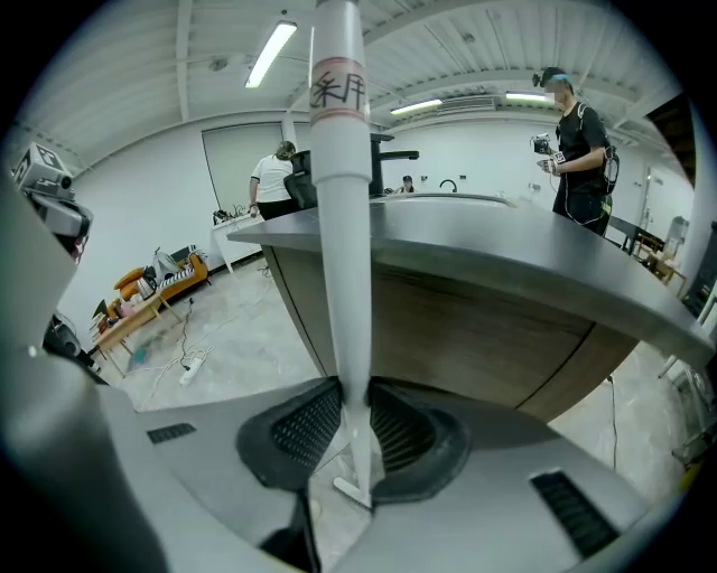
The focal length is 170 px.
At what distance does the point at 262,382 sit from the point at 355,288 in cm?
102.7

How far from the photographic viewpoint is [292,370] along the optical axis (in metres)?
0.858

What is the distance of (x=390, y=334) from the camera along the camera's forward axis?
0.566 feet

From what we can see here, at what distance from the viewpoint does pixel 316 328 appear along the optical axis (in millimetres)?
291

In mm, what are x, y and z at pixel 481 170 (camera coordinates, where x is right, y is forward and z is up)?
(2686, 2756, 2702)

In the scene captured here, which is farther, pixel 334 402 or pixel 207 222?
pixel 207 222

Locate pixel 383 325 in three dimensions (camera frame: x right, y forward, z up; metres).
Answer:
(0.026, 0.172, -0.033)

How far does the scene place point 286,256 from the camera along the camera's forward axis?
235 millimetres

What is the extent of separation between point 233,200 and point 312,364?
125.37 inches

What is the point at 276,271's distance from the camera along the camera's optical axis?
11.33 inches

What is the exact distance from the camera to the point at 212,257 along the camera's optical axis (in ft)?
7.696

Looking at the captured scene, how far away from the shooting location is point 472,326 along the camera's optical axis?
0.108 m

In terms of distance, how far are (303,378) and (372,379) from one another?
870 millimetres

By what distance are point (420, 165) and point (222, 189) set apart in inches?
173.25

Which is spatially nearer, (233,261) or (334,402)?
(334,402)

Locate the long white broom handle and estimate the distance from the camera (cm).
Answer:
(342, 225), 6.8 cm

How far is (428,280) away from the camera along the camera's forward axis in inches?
4.61

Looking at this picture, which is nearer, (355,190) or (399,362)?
(355,190)
